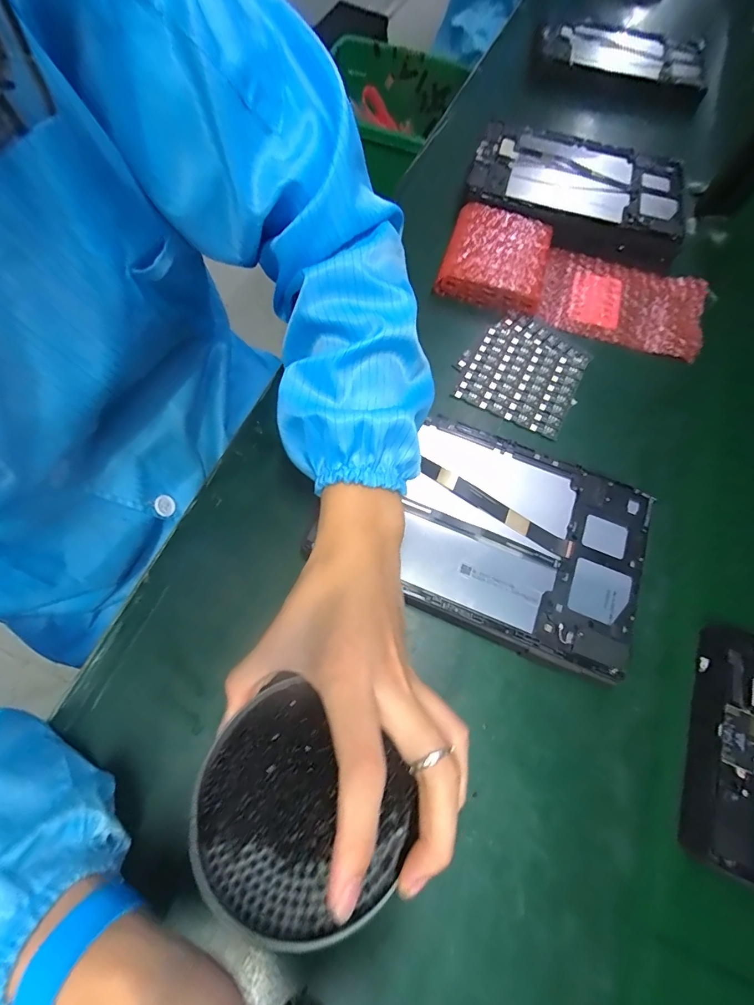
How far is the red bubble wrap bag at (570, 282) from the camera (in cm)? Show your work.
Edge pixels: (447, 243), (702, 318)
Real size ≈ 29.2 cm
Apparent size = sqrt((702 - 447)^2 + (318 - 243)^2) = 266 px
Focal length ≈ 430 px
Depth = focal length * real size / apparent size = 430 * 29.2 / 266 = 47.2 cm
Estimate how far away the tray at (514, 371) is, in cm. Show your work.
Edge pixels: (462, 354), (575, 403)
Real size ≈ 12.3 cm
Apparent size = sqrt((575 - 462)^2 + (403 - 354)^2) = 123 px
Depth = focal length * real size / apparent size = 430 * 12.3 / 123 = 43.0 cm
